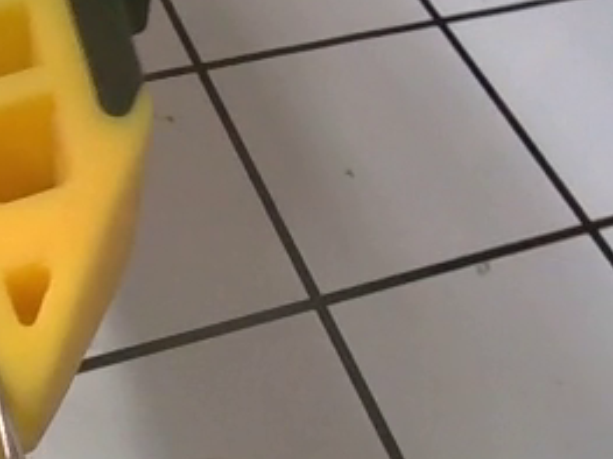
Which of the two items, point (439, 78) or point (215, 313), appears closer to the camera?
point (215, 313)

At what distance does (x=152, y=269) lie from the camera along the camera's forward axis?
27.5 cm

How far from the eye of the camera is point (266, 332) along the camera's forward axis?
27.3 centimetres

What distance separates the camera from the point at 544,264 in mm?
311

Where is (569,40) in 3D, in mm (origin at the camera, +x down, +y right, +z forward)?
(-73, 100, 377)

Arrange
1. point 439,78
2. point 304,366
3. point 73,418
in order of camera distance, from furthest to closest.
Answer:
1. point 439,78
2. point 304,366
3. point 73,418

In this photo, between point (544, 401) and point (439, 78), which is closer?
point (544, 401)

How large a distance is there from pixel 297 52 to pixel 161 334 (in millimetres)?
129

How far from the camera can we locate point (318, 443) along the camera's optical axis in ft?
0.842

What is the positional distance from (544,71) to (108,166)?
293 millimetres

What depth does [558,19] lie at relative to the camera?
384 millimetres

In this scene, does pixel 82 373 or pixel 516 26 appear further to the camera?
pixel 516 26

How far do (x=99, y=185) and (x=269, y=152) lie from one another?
0.709 ft

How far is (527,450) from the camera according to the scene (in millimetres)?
271

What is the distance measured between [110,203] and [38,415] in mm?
23

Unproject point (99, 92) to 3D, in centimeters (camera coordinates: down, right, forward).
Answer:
(-1.5, -2.3, 9.8)

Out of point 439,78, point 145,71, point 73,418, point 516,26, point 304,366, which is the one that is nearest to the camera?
point 73,418

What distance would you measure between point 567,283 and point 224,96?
12.6 cm

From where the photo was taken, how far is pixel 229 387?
25.9cm

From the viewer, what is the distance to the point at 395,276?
295 mm

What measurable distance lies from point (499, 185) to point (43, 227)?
25.0cm

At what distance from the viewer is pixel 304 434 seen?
10.14 inches

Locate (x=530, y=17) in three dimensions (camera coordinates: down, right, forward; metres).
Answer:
(-0.084, 0.086, 0.381)
